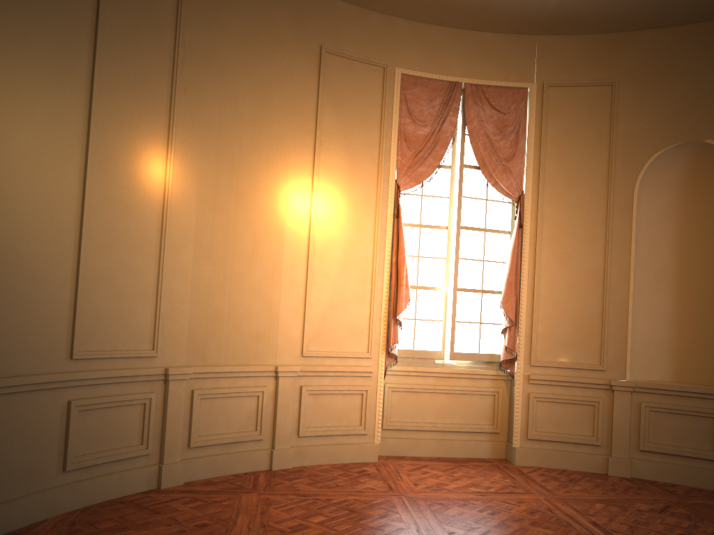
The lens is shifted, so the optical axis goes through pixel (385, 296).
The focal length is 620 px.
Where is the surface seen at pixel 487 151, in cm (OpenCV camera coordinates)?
(101, -143, 611)

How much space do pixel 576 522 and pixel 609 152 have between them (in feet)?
11.5

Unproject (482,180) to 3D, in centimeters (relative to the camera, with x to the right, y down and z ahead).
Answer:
(99, -118, 626)

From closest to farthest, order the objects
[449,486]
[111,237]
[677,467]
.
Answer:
1. [111,237]
2. [449,486]
3. [677,467]

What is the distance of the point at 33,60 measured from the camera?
11.7 feet

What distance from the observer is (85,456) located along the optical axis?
4.05 metres

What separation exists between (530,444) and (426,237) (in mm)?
2282

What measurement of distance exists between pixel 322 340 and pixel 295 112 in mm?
2040

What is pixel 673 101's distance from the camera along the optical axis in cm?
582

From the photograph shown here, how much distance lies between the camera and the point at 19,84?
349 centimetres

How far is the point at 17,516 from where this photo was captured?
357cm

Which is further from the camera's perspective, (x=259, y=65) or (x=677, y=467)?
(x=677, y=467)

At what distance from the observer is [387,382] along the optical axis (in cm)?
613

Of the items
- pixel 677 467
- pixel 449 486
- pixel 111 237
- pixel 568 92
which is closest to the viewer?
pixel 111 237

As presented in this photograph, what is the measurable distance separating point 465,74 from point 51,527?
5146mm

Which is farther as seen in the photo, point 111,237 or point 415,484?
point 415,484

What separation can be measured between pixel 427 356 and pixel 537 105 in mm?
2725

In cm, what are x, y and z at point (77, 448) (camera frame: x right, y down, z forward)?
(-200, 99, 401)

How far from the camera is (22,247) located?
11.7 ft

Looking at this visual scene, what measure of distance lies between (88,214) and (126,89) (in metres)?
0.95

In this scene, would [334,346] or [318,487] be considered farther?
[334,346]

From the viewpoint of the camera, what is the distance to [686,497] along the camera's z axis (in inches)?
203

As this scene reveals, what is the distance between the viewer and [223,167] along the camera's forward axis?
4990 millimetres
